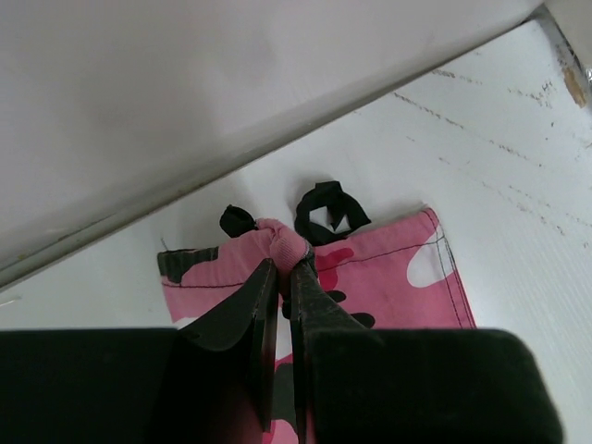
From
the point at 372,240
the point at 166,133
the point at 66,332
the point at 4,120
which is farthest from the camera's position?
the point at 372,240

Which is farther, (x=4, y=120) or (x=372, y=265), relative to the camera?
(x=372, y=265)

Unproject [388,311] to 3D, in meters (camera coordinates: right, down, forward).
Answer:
(0.062, 0.058, 0.251)

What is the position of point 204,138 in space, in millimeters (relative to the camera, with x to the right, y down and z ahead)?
(-63, -60, 242)

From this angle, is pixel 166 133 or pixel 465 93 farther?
pixel 465 93

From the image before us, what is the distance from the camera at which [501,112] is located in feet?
0.852

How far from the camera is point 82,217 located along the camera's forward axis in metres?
0.261

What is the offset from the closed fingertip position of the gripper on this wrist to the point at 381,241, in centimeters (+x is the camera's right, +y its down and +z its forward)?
(6.4, -0.6, 10.3)

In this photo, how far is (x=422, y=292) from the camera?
25.5 cm

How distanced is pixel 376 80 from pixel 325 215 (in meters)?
0.102

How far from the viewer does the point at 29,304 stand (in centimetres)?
26.5

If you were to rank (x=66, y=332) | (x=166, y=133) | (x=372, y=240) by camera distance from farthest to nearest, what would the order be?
(x=372, y=240) → (x=166, y=133) → (x=66, y=332)

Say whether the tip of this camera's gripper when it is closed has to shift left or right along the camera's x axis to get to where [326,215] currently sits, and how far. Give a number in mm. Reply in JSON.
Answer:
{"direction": "right", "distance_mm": 25}

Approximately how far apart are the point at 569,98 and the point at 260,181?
231 mm

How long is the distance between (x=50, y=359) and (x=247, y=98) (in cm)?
21.0

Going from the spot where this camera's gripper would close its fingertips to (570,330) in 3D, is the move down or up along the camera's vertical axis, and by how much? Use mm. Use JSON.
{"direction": "down", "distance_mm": 57}

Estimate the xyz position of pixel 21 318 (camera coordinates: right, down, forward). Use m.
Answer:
(-0.205, 0.068, 0.266)

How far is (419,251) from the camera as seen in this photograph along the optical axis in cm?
25.7

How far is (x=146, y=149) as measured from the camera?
228 millimetres

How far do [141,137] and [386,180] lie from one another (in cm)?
16.5

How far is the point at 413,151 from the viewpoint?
0.856 ft

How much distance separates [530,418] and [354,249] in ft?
0.736

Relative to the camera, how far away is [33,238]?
0.257m

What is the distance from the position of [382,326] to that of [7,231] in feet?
0.868

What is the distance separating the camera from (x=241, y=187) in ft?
0.865

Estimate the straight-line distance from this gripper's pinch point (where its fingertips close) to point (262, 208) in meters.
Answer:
0.119

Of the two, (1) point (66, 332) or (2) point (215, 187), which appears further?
(2) point (215, 187)
